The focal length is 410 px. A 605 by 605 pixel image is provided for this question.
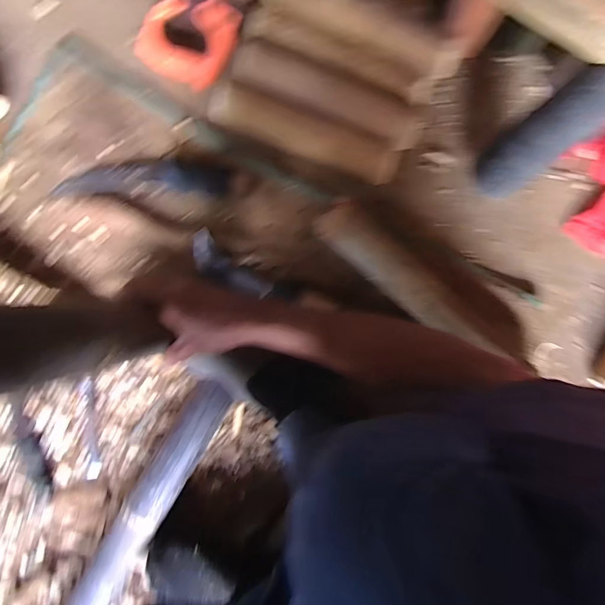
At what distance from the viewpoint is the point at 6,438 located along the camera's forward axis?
0.630m

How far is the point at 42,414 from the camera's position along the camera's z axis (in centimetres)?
63.0

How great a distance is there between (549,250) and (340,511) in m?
0.615

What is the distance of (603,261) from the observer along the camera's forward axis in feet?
2.128

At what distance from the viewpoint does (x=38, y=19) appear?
58.7 centimetres

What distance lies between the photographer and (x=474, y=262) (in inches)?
25.99

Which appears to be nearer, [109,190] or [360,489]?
[360,489]

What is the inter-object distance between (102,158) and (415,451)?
24.25 inches

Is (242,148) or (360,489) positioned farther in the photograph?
(242,148)

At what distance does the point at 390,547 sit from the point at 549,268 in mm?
601

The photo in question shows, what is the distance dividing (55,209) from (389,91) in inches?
20.59

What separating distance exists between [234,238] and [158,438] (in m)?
0.328

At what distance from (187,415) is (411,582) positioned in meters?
0.448

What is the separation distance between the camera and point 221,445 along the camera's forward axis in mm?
642

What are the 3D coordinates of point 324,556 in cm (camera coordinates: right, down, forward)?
(1.0, 11.7, 19.1)

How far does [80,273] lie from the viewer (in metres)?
0.626

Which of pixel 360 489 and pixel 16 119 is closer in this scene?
pixel 360 489

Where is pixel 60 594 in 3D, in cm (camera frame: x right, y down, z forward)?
(-37.3, 44.9, 63.5)

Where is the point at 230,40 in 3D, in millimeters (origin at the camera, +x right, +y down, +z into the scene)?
(-98, -356, 561)

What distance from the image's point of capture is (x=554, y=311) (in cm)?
66.1

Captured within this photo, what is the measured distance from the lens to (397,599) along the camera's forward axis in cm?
18.9
